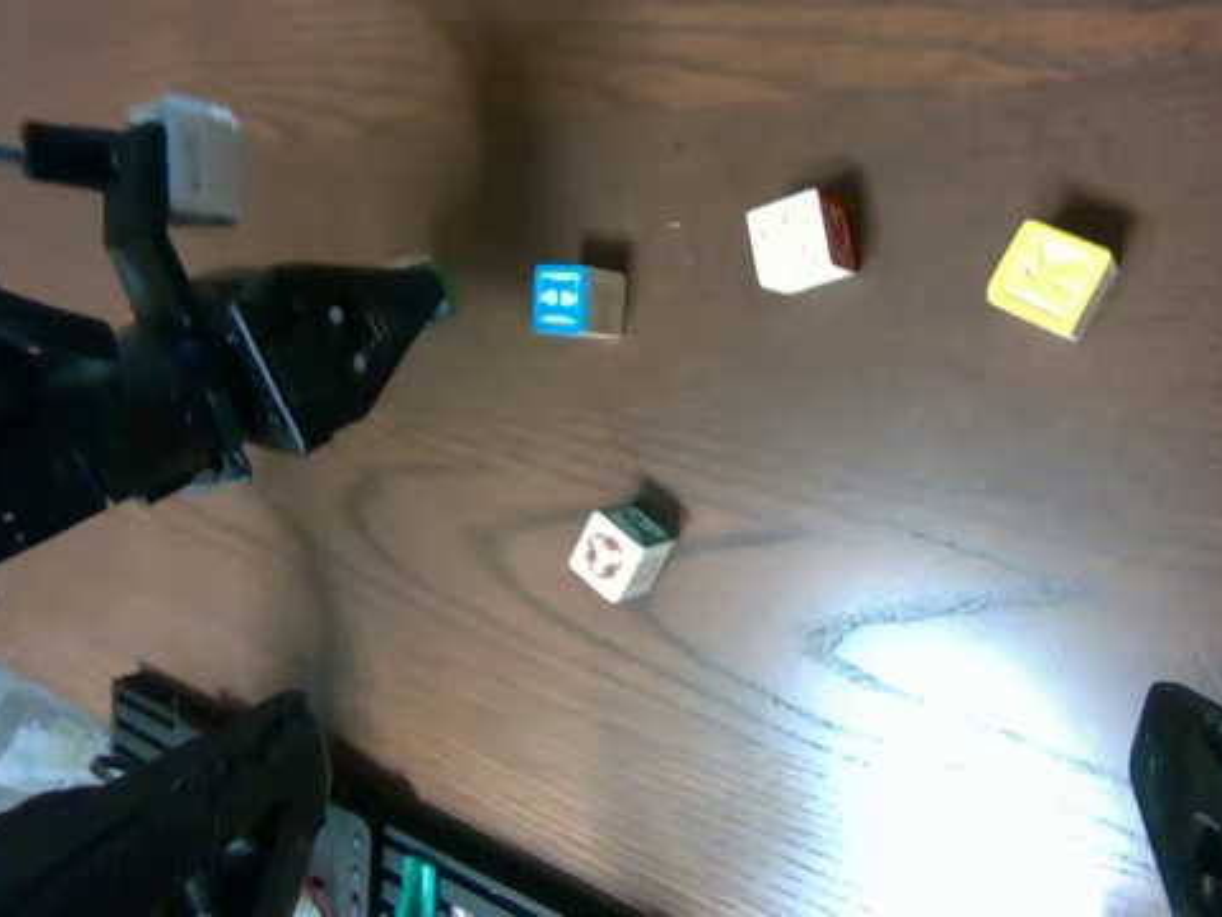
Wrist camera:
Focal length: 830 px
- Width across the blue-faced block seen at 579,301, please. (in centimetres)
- 4.4 cm
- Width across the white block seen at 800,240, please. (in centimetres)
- 4.1 cm
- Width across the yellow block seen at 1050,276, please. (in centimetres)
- 3.4 cm
